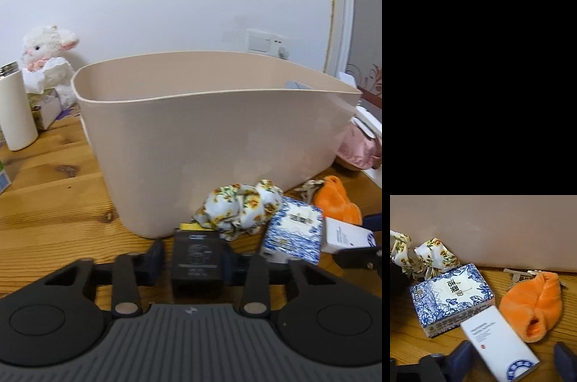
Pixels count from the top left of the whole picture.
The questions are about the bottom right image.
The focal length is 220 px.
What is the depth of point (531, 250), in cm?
19.4
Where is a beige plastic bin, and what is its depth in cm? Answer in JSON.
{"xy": [497, 207], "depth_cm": 15.9}
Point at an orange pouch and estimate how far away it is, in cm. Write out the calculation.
Position in the image: (536, 304)
Edge pixels: (510, 325), (560, 286)
Span in the image = sqrt((560 - 510)^2 + (325 - 286)^2) = 63 px
Real span ≈ 5.1 cm
Distance = focal length * real span / span in the image = 220 * 5.1 / 63 = 17.8 cm
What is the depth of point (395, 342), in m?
0.17
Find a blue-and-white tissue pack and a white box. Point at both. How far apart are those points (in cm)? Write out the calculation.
Blue-and-white tissue pack: pixel (453, 295), depth ≈ 17.3 cm
White box: pixel (500, 348), depth ≈ 15.0 cm
Difference in the image plane ≈ 5.4 cm
Depth difference = 17.3 - 15.0 = 2.3 cm
Distance = sqrt(difference in the image plane^2 + depth difference^2) = sqrt(5.4^2 + 2.3^2) = 5.9 cm
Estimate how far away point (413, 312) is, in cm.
18.6
